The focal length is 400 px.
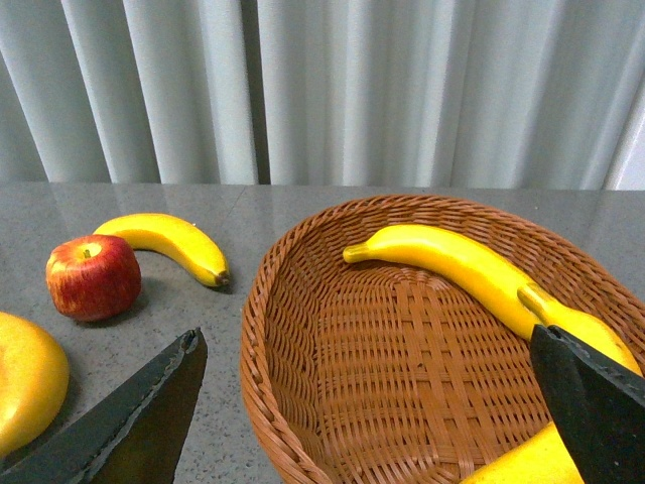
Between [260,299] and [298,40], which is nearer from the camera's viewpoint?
[260,299]

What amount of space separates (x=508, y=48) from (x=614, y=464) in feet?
1.970

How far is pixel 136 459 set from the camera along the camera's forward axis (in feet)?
0.229

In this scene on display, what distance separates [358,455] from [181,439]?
17.1 cm

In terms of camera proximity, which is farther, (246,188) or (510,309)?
(246,188)

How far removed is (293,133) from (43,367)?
0.454 m

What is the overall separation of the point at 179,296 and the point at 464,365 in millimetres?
254

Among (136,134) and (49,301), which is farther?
(136,134)

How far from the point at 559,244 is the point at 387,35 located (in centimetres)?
37.8

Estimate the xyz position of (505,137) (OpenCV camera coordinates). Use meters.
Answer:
(0.277, -0.166, 0.605)

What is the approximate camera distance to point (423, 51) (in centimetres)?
56.0

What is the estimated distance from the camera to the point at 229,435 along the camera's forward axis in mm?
252

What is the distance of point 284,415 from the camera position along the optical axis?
0.640 feet

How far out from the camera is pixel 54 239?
47.7 cm

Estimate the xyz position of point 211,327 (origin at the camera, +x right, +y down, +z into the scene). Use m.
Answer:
(-0.095, 0.068, 0.339)

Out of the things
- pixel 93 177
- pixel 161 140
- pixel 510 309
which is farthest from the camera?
pixel 93 177

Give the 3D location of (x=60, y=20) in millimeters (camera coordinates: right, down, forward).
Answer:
(-357, -308, 541)

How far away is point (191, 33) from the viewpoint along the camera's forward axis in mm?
562

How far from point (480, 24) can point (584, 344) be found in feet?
1.885

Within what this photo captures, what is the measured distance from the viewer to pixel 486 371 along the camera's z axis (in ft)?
0.931

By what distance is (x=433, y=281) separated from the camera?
375 millimetres

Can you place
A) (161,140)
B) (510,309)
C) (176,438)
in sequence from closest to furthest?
(176,438)
(510,309)
(161,140)

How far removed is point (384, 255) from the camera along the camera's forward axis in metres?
0.381
